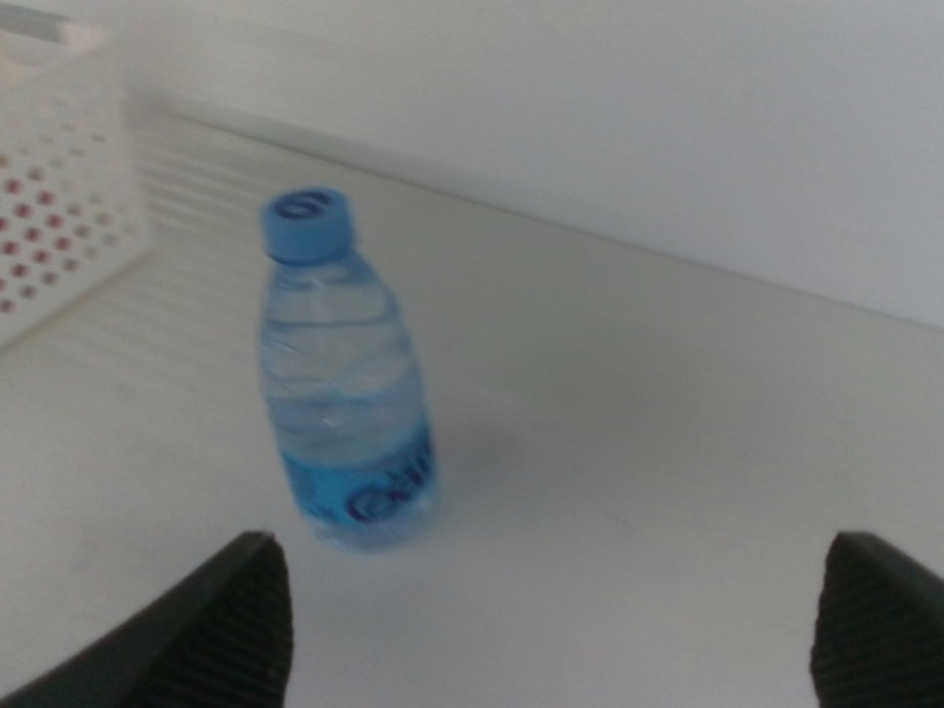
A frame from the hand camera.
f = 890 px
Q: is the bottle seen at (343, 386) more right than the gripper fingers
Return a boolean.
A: false
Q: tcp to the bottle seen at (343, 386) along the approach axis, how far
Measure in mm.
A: Roughly 212 millimetres.
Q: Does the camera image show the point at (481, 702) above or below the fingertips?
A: The point at (481, 702) appears below the fingertips in the camera image.
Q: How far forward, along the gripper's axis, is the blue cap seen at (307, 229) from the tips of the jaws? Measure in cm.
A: Approx. 20.3 centimetres.
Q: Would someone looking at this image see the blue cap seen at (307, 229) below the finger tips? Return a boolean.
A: False.
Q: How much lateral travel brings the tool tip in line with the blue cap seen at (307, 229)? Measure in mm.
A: Close to 77 millimetres left.
